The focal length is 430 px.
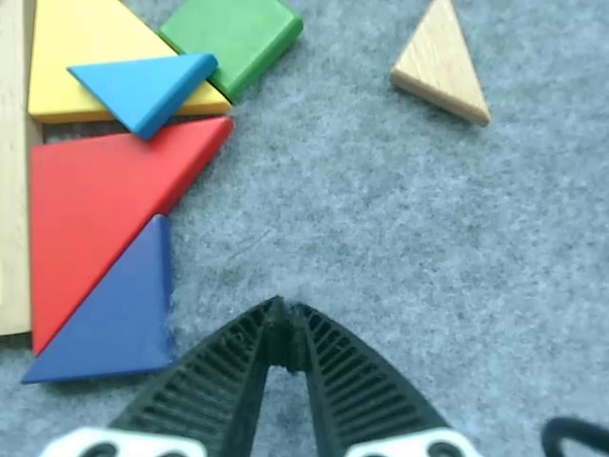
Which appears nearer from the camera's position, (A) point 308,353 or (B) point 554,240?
(A) point 308,353

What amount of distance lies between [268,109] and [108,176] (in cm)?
5.6

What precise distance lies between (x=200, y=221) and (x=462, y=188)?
0.086m

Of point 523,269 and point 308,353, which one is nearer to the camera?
point 308,353

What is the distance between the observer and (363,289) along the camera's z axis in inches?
5.30

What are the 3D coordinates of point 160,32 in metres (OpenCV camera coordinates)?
(-0.052, -0.066, 0.145)

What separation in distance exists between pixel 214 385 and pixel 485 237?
0.092 meters

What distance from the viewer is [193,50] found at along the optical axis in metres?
0.141

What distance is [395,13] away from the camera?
14.7cm

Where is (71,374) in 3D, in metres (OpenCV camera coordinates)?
(-0.072, 0.043, 0.127)

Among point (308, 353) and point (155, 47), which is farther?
point (155, 47)

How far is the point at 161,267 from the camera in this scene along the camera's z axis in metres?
0.131

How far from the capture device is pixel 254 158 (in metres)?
0.143

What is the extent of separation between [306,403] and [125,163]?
0.093m

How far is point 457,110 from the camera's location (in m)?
0.135

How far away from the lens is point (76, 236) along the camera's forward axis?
0.134 m

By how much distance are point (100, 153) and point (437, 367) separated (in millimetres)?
124

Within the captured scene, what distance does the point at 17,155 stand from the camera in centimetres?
14.0

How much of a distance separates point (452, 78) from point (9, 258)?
0.150 m

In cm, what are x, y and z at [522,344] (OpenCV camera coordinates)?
(6.2, 3.4, 12.8)

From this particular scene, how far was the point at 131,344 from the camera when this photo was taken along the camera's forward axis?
127 mm
